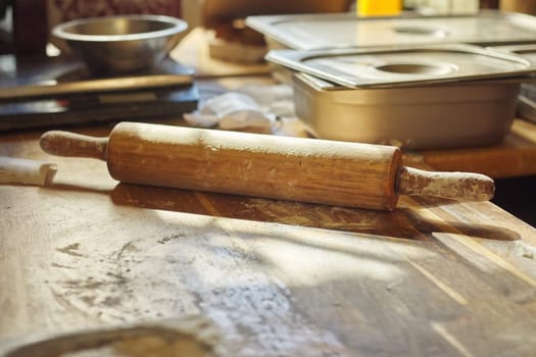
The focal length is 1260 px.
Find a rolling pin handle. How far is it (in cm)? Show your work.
Position in the image: (445, 185)
Opposite edges: (398, 181), (494, 189)
Span in the image = √((494 - 398)² + (189 - 181)²) = 96 px
Real span ≈ 9.4 cm
Depth = focal length · real span / span in the image = 1260 · 9.4 / 96 = 123.4 cm
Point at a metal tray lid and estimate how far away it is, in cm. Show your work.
Position in the image: (403, 64)
Opposite edges: (266, 58), (534, 68)
Span in the image = √((534 - 266)² + (68 - 58)²) = 268 px
Real span ≈ 31.6 cm
Depth = focal length · real span / span in the image = 1260 · 31.6 / 268 = 148.6 cm
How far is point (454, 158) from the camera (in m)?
1.435
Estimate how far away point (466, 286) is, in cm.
112.7
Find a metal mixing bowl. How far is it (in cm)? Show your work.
Position in the image: (122, 41)
Opposite edges: (55, 36), (181, 37)
Span in the image = √((181 - 55)² + (37 - 36)²) = 126 px
Real span ≈ 16.2 cm
Depth = focal length · real span / span in the image = 1260 · 16.2 / 126 = 162.0 cm
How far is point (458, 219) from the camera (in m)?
1.263
